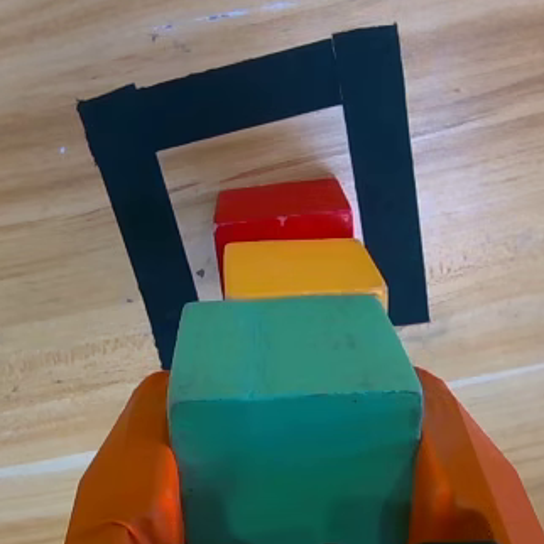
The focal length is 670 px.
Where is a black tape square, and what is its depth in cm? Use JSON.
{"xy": [374, 147], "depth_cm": 21.8}
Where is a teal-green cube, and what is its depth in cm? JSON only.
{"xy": [293, 409], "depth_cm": 11.1}
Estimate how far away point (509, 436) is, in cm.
27.1
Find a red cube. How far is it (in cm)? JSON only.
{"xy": [281, 208], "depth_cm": 19.5}
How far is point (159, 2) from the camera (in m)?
0.198
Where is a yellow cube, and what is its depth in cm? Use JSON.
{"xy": [301, 267], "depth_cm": 16.2}
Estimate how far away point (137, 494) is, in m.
0.103
